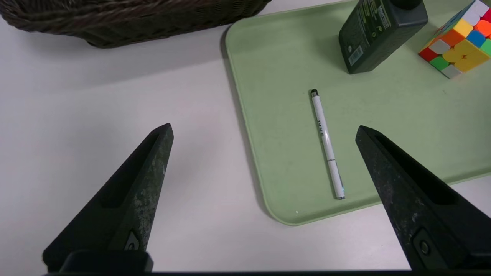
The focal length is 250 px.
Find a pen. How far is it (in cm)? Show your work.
Location: (316, 99)
Opposite edges: (312, 89), (341, 198)
Size in pixels = √((341 - 312)² + (198 - 89)²) = 113 px
Actual size ≈ 13.8 cm
Depth = focal length · actual size / size in pixels = 250 · 13.8 / 113 = 30.5 cm
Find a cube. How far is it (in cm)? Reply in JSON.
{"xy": [455, 51], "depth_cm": 29.7}
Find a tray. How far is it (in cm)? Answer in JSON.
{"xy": [427, 109], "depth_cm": 32.1}
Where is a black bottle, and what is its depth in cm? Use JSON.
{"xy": [384, 21], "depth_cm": 24.0}
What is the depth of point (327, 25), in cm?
34.2
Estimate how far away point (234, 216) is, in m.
0.286
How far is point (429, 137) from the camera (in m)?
0.313
